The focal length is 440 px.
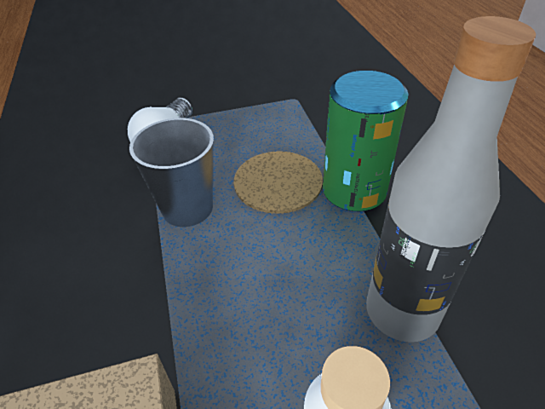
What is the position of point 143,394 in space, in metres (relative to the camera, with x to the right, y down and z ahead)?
(-0.076, 0.112, 0.257)

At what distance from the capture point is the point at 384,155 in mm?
386

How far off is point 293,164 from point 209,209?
112 millimetres

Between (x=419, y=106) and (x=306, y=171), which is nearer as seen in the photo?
(x=306, y=171)

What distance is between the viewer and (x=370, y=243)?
40.8 cm

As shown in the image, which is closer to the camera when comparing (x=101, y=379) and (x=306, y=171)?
(x=101, y=379)

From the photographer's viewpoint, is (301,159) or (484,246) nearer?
(484,246)

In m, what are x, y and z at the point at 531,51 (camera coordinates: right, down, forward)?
(1.176, -0.693, 1.978)

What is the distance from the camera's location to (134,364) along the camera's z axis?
0.270 meters

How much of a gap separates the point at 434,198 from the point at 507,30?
8.8 centimetres

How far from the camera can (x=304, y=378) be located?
31.9cm

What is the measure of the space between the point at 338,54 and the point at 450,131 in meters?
0.495

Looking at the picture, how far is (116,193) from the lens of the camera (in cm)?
46.8

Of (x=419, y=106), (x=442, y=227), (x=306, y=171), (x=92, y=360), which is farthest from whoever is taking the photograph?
(x=419, y=106)

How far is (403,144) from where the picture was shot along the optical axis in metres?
0.514

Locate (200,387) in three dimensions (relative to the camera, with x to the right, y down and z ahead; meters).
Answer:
(-0.052, 0.133, 0.317)

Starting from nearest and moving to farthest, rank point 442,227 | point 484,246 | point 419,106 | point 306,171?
1. point 442,227
2. point 484,246
3. point 306,171
4. point 419,106

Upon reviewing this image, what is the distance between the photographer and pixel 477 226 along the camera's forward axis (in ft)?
0.807

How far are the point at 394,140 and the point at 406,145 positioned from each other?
14.2cm

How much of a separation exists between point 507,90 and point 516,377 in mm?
224

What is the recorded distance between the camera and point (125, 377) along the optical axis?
0.264 m

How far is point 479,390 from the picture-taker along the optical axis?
0.312 metres

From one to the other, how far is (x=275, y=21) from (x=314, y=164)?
1.319 feet
